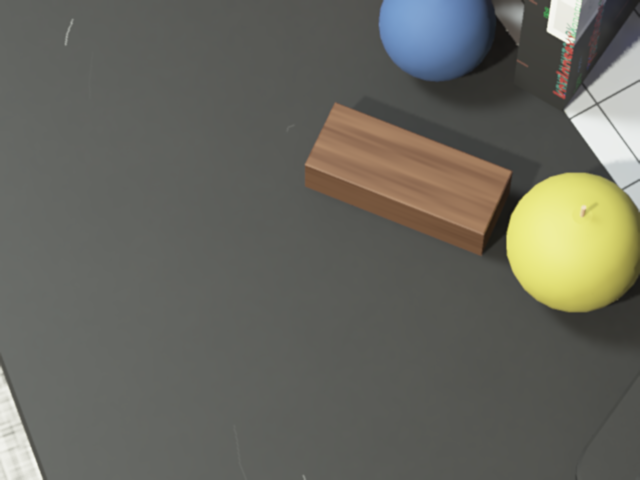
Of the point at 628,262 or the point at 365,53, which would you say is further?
the point at 365,53

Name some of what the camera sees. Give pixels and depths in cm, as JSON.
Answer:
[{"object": "block", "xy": [408, 178], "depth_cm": 152.5}]

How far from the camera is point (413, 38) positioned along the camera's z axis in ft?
5.029

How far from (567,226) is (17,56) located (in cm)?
34.6

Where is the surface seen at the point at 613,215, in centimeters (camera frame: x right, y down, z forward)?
(15.8, -1.3, 147.3)

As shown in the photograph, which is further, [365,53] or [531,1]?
[365,53]

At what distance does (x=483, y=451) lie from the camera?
4.887ft

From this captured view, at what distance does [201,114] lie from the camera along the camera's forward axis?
1574 mm

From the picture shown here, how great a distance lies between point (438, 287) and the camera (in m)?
1.530

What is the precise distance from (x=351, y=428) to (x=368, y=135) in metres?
0.167

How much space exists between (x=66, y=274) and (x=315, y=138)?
0.163 meters

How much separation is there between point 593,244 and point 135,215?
26.5cm

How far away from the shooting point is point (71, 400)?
4.929 ft

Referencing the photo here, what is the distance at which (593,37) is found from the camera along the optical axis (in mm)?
1537

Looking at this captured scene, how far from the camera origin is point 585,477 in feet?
4.829

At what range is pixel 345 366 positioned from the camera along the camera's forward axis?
151.0cm

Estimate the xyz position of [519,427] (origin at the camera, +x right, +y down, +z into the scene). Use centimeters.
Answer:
(10.9, 10.2, 149.5)
